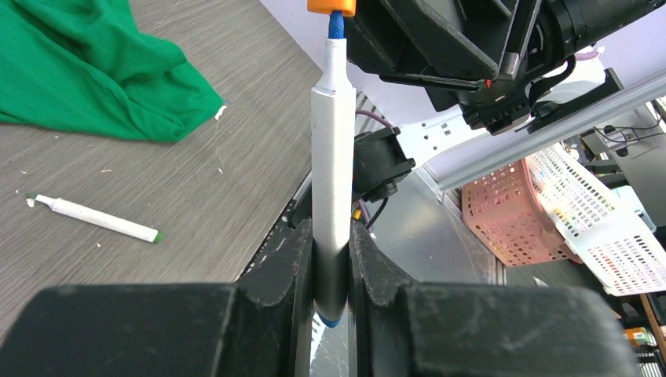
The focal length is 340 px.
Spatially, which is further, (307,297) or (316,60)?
(316,60)

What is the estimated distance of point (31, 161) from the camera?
29.7cm

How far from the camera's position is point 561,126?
62.1cm

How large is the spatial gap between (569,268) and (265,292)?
5.14 meters

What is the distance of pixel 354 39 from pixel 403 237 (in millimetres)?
537

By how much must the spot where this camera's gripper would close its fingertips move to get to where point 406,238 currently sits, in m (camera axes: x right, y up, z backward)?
(0.140, -0.071, -0.486)

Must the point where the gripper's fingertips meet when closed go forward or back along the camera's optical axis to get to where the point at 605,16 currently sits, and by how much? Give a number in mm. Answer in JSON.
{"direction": "forward", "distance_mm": 36}

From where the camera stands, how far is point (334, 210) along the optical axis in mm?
105

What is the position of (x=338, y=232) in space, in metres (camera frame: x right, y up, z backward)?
(0.002, -0.013, -0.110)

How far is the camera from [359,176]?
438mm

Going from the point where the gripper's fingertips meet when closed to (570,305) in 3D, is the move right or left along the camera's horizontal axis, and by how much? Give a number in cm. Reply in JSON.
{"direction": "right", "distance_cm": 2.6}

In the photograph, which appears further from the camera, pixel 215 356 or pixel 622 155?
pixel 622 155

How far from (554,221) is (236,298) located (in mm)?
772

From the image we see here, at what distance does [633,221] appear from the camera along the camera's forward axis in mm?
550

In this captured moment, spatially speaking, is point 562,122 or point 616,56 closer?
point 616,56

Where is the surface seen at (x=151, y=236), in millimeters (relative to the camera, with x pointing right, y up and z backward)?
(-178, -45, -332)

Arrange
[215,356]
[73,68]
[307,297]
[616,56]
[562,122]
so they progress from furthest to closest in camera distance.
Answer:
[562,122] > [616,56] > [73,68] > [307,297] > [215,356]

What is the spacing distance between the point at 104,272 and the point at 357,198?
29.6 cm

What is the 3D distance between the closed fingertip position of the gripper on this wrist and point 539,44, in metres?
0.18

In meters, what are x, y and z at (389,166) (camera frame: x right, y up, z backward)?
(0.071, 0.030, -0.429)

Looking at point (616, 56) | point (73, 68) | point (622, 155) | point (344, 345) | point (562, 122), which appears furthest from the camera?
point (622, 155)

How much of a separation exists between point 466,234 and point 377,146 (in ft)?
1.60

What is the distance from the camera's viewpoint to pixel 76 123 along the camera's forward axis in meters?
0.32

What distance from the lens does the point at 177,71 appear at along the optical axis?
404 mm

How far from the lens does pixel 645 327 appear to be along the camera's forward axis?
8.726 feet

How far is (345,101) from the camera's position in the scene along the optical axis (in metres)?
0.09

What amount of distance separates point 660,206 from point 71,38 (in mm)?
1466
